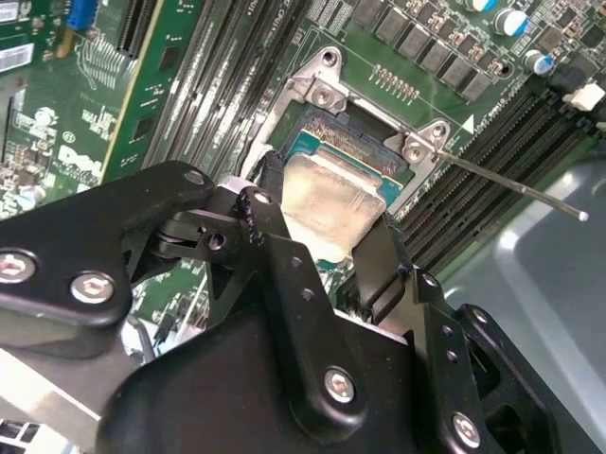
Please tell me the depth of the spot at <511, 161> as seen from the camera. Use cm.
16.5 cm, roughly.
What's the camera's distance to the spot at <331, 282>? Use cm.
21.1 cm, roughly.
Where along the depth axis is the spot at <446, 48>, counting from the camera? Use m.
It's roughly 0.139 m from the lens.
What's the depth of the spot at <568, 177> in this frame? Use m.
Maybe 0.171 m.
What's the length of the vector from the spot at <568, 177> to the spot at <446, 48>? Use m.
It's about 0.088 m.
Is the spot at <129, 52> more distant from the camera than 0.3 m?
no
